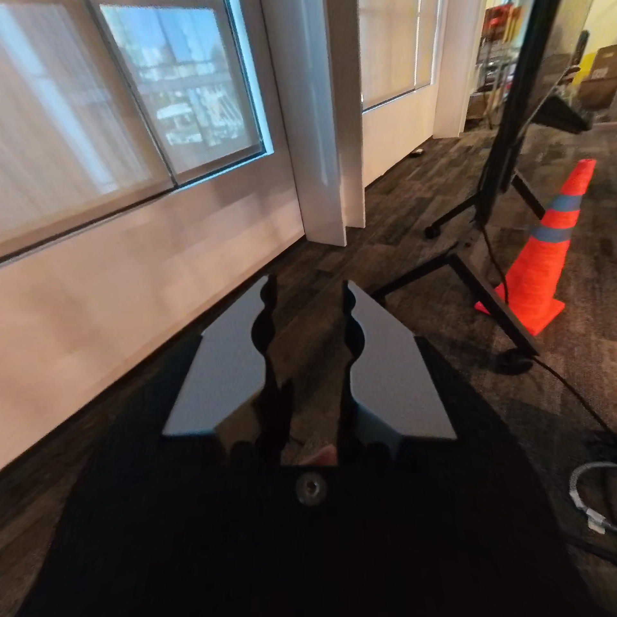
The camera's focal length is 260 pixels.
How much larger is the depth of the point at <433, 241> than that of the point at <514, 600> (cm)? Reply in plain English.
197 cm behind.
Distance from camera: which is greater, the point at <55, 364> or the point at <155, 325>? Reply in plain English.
the point at <155, 325>
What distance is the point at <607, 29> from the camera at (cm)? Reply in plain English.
Looks like 458 cm.
